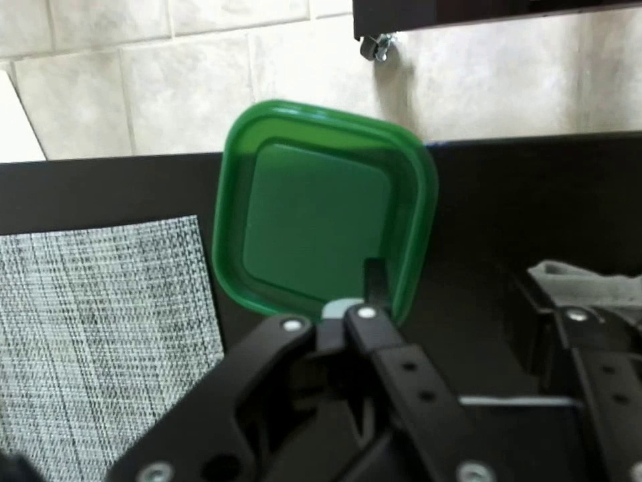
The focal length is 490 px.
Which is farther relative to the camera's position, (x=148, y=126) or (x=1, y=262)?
(x=148, y=126)

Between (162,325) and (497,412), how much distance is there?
0.572 feet

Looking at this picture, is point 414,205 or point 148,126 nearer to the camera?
point 414,205

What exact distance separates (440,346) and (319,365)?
0.089 metres

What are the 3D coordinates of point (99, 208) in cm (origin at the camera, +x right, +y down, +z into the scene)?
(-10.2, -1.5, 23.3)

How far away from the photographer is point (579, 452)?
0.268 feet

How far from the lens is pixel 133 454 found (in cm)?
8.3

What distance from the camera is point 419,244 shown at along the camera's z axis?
184 millimetres

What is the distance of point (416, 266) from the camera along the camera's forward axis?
18.6 cm

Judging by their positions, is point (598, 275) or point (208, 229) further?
point (208, 229)

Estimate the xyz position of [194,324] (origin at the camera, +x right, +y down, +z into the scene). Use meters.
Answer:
(-0.057, 0.038, 0.226)

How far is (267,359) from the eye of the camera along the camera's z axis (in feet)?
0.356

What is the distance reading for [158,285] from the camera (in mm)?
226

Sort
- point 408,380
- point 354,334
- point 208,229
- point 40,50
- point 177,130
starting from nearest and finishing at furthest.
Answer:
point 408,380 → point 354,334 → point 208,229 → point 177,130 → point 40,50

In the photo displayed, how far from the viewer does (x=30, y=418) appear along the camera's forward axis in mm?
279

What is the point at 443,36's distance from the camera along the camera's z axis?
2.756ft

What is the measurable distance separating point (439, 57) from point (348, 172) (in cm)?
75.1

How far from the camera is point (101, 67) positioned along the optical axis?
1108 mm

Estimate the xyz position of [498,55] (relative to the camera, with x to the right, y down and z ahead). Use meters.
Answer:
(0.301, -0.314, 0.816)

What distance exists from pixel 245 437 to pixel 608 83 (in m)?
0.874

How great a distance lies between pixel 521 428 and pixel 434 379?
18 mm

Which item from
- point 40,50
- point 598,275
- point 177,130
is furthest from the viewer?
point 40,50

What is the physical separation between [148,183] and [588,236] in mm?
179
